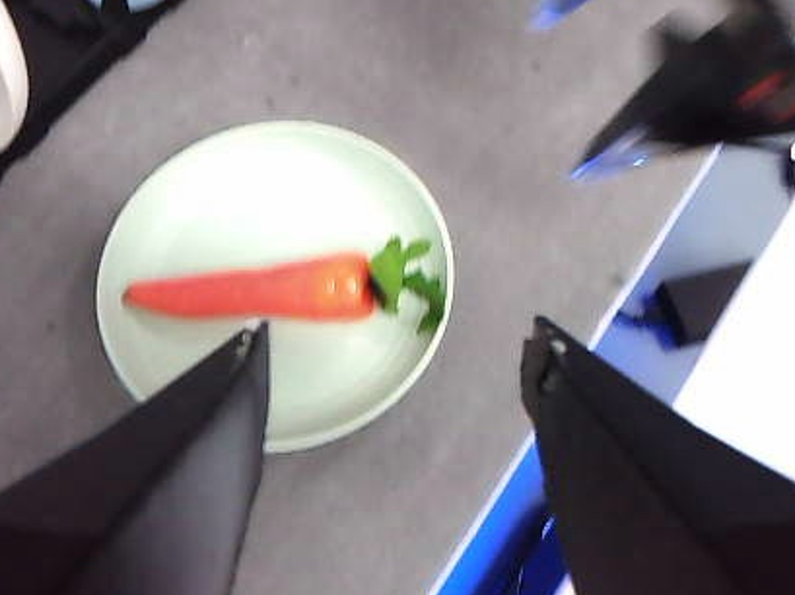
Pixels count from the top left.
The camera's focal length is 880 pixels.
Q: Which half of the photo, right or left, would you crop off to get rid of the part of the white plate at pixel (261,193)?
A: Left.
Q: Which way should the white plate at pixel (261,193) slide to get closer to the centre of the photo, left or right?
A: Right.
